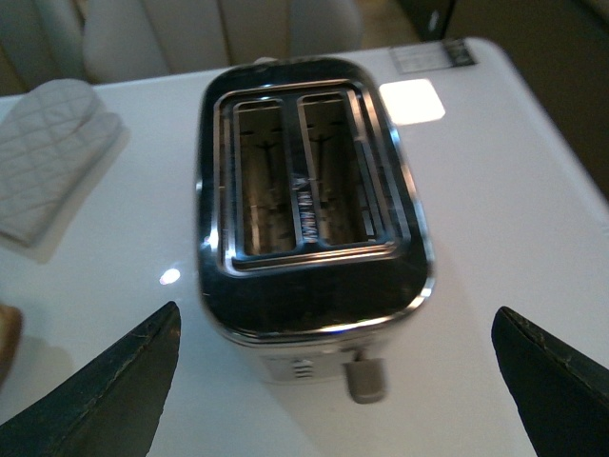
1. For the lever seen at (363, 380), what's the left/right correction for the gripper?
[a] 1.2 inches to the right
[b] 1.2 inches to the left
[a]
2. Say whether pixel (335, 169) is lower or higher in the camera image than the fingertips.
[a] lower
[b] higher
[b]
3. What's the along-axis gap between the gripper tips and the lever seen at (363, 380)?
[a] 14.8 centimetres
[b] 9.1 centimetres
[b]
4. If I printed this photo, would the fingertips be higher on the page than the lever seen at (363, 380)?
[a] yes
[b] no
[a]
